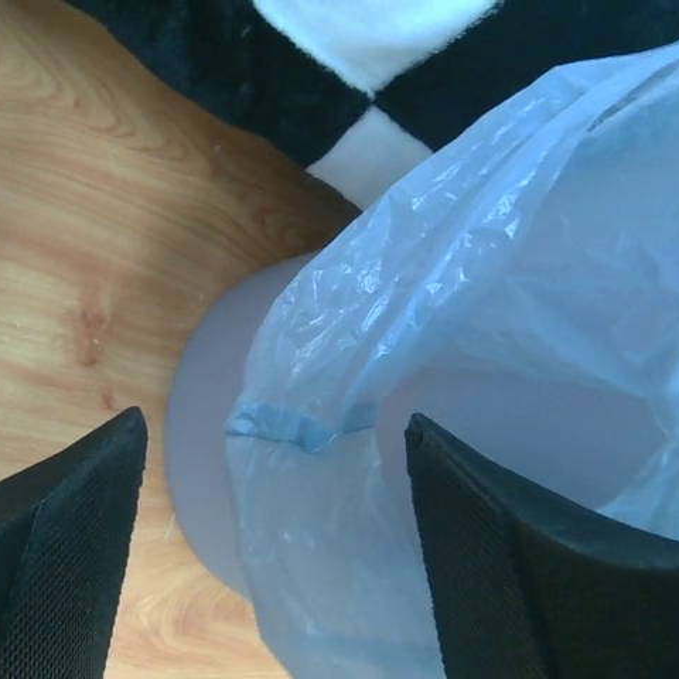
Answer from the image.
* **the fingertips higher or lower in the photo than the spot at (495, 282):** Lower.
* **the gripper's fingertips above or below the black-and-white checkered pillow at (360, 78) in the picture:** Below.
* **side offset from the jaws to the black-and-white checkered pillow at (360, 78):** Right 1.1 inches.
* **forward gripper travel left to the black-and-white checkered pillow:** 5.3 inches.
